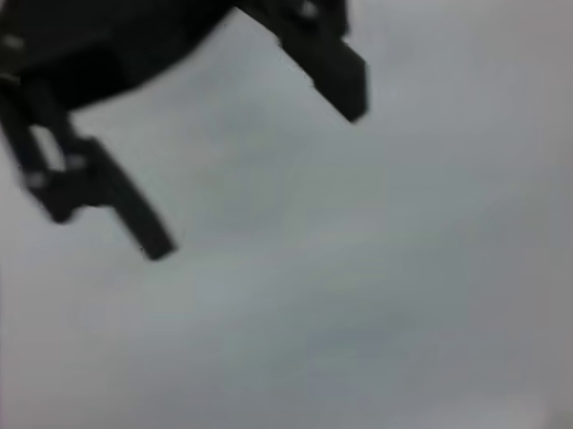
**The surface at [429, 339] is how far from the surface at [173, 409]?**
approx. 11 centimetres

**Who's closer to the camera, the surface at [204, 70] or the surface at [173, 409]?**
the surface at [173, 409]

**Depth of the surface at [429, 339] from the viewer?**
approx. 30 centimetres

**Give me the depth of the surface at [376, 133].**
approx. 35 centimetres

